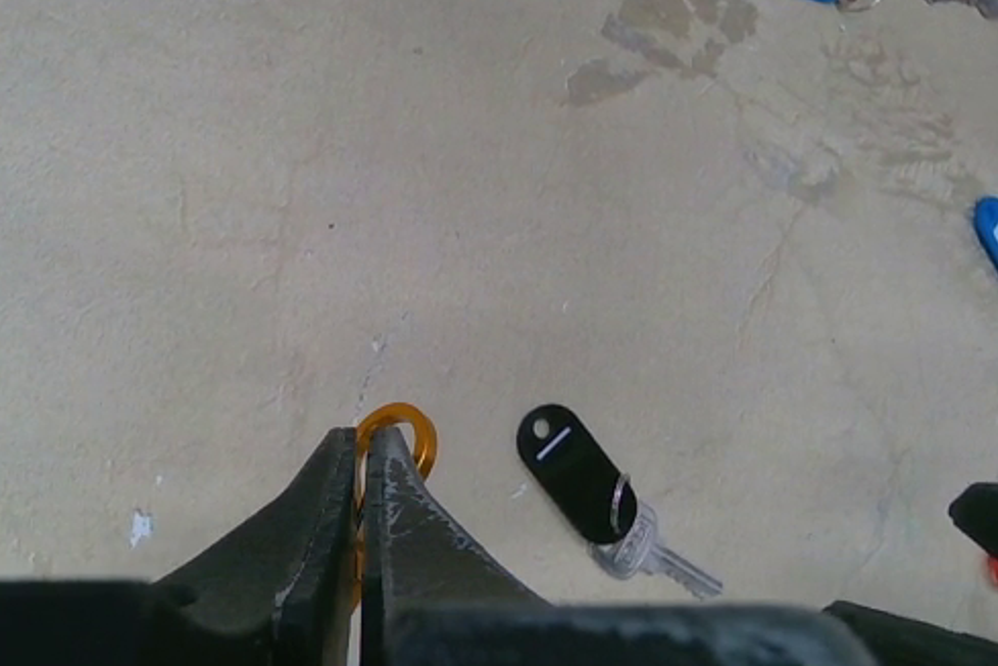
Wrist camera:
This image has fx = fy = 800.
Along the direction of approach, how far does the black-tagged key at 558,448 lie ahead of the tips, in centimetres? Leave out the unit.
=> 5.0
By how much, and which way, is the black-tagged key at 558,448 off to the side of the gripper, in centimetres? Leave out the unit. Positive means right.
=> 5.4
